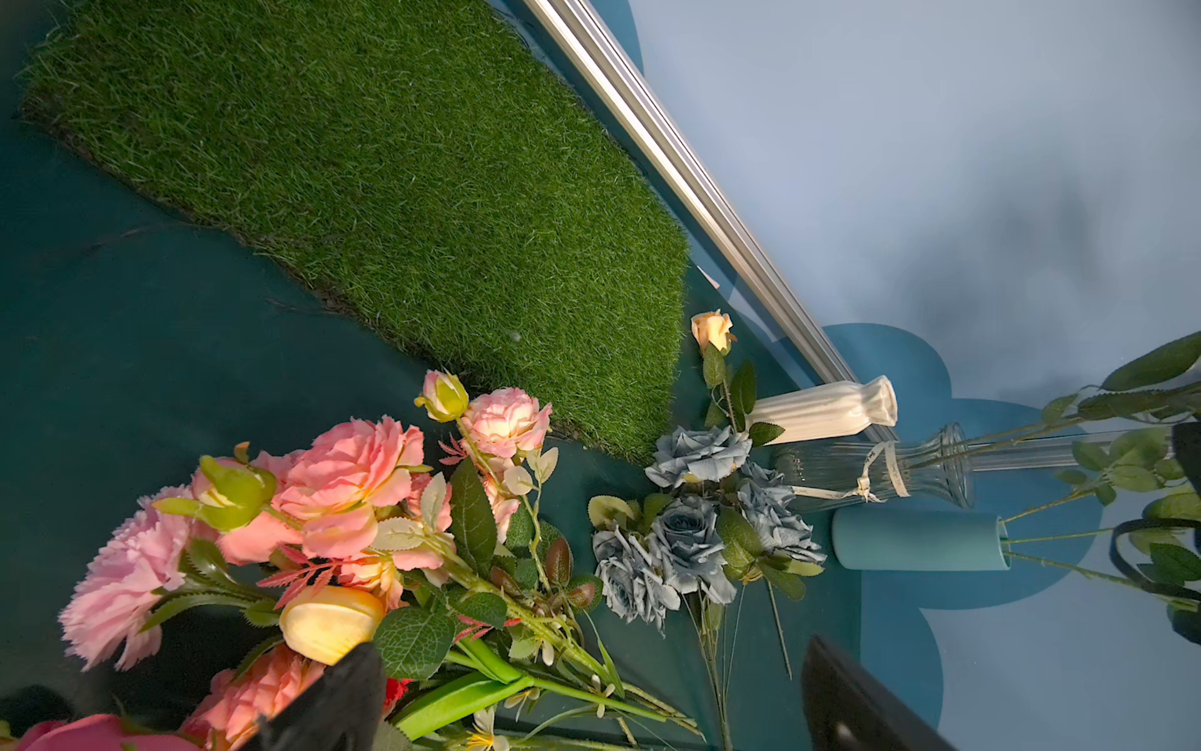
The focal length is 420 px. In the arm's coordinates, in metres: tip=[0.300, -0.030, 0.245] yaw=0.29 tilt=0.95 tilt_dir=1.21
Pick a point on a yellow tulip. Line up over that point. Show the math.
Yellow tulip: at (331, 619)
Where the gripper would land: (384, 570)
Gap right in the picture ≈ -0.023 m
Gap up in the picture ≈ -0.018 m
Picture right, in the arm's axes = (cos(yaw), sin(yaw)) = (cos(0.29), sin(0.29)) = (0.958, 0.286)
Picture up, in the arm's axes = (-sin(yaw), cos(yaw)) = (-0.286, 0.958)
Move = gap right × picture right + gap up × picture up = -0.023 × (0.958, 0.286) + (-0.018) × (-0.286, 0.958) = (-0.017, -0.024) m
New position = tip + move = (0.300, -0.030) + (-0.017, -0.024) = (0.283, -0.054) m
Distance to move = √((-0.017)² + (-0.024)²) = 0.029 m
Lined up before moving (within 0.02 m)? 0.029 ≥ 0.02, so no
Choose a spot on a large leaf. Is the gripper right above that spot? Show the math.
Large leaf: at (473, 522)
Where the gripper would land: (384, 570)
Gap right in the picture ≈ 0.046 m
Gap up in the picture ≈ 0.021 m
Picture right, in the arm's axes = (cos(yaw), sin(yaw)) = (cos(0.29), sin(0.29)) = (0.958, 0.286)
Picture up, in the arm's axes = (-sin(yaw), cos(yaw)) = (-0.286, 0.958)
Move = gap right × picture right + gap up × picture up = 0.046 × (0.958, 0.286) + 0.021 × (-0.286, 0.958) = (0.038, 0.033) m
New position = tip + move = (0.300, -0.030) + (0.038, 0.033) = (0.338, 0.003) m
Distance to move = √(0.038² + 0.033²) = 0.050 m
Lined up (within 0.02 m)? 0.050 ≥ 0.02, so no
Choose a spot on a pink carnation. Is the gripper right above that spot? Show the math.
Pink carnation: at (135, 564)
Where the gripper would land: (384, 570)
Gap right in the picture ≈ -0.094 m
Gap up in the picture ≈ 0.008 m
Picture right, in the arm's axes = (cos(yaw), sin(yaw)) = (cos(0.29), sin(0.29)) = (0.958, 0.286)
Picture up, in the arm's axes = (-sin(yaw), cos(yaw)) = (-0.286, 0.958)
Move = gap right × picture right + gap up × picture up = -0.094 × (0.958, 0.286) + 0.008 × (-0.286, 0.958) = (-0.092, -0.019) m
New position = tip + move = (0.300, -0.030) + (-0.092, -0.019) = (0.208, -0.049) m
Distance to move = √((-0.092)² + (-0.019)²) = 0.094 m
Lined up (within 0.02 m)? 0.094 ≥ 0.02, so no
